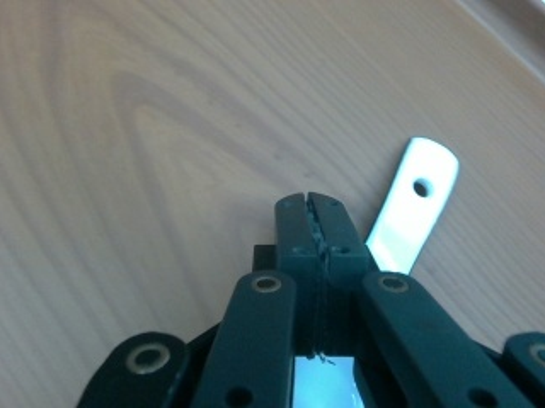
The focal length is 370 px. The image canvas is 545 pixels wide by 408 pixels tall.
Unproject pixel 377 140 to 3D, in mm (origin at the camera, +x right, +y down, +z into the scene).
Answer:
(35, -21, 123)

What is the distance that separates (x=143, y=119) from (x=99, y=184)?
0.03 m

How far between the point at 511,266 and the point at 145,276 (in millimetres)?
113

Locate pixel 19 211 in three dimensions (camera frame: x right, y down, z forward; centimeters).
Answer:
(-8.3, 0.3, 12.2)

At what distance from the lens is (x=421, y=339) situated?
0.181 ft

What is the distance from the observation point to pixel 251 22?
134mm

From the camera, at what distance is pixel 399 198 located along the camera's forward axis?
0.382ft

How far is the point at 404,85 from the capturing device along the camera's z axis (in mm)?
127

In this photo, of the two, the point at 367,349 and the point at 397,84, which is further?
the point at 397,84

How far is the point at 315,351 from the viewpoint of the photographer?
0.08 metres

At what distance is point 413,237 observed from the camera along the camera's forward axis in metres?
0.11

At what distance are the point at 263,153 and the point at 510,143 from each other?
82 millimetres

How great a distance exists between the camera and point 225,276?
0.375ft

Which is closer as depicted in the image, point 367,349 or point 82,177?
point 367,349

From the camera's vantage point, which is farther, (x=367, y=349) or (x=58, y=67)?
(x=58, y=67)

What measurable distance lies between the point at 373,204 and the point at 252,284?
0.200ft

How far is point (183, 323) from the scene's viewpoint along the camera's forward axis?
0.366 feet
